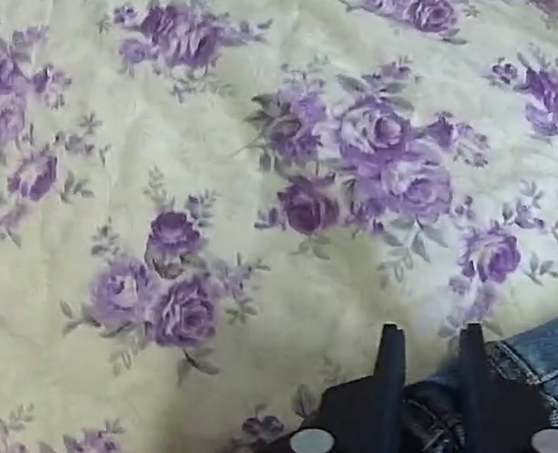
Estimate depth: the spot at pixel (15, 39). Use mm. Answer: 207mm.
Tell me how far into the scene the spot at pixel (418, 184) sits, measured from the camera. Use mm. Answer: Roughly 164mm.
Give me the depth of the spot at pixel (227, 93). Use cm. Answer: Approximately 18.7cm.
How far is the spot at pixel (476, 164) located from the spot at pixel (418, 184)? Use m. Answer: It comes to 0.023m.
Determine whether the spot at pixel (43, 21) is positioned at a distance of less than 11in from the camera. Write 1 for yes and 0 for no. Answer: 1
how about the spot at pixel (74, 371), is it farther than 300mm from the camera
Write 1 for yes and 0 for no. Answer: 0
